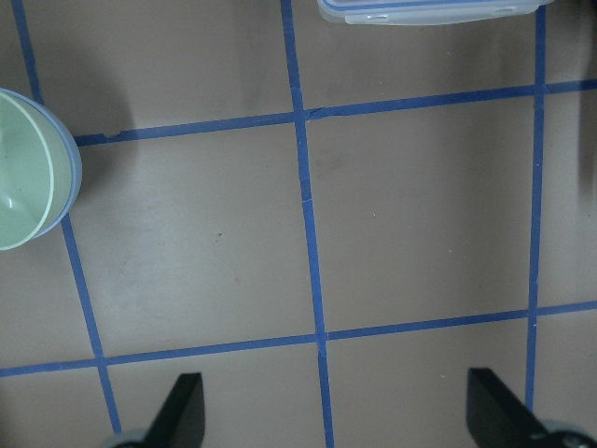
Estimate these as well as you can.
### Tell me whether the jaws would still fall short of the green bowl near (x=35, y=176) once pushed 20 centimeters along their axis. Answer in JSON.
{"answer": true}

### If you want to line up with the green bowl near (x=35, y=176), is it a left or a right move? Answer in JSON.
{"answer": "left"}

